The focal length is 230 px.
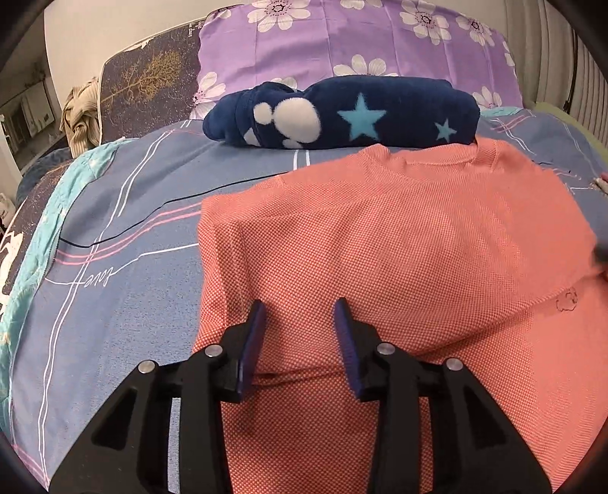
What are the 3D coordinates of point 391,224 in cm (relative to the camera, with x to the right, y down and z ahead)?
(5.8, -1.5, 14.3)

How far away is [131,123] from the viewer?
64.0 cm

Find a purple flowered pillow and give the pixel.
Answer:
[341,45]

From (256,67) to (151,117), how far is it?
425mm

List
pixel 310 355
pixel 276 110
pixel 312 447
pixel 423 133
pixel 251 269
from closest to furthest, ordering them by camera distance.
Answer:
pixel 312 447
pixel 310 355
pixel 251 269
pixel 423 133
pixel 276 110

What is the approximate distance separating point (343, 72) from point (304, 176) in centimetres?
69.5

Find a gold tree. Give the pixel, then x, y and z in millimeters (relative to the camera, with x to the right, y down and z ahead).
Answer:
[152, 76], at (-583, -674, 588)

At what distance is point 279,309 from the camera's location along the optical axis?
0.387 feet

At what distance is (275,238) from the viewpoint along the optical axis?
143 millimetres

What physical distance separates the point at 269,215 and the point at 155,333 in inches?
4.45

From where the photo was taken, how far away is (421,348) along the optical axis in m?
0.09

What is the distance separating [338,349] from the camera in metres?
0.10

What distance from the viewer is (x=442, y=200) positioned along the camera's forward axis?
153 millimetres

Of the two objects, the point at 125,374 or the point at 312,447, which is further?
the point at 125,374

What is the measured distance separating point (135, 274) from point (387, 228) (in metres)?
0.20

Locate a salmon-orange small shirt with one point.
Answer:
[398,236]

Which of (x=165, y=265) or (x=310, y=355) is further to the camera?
(x=165, y=265)

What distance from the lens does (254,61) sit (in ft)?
1.98

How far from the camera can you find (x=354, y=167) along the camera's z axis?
19.6cm

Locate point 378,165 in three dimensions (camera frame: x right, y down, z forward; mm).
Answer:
(69, -74, 193)

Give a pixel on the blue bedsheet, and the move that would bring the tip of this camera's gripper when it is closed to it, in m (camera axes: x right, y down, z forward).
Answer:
(133, 247), offset (-0.177, -0.036, 0.071)
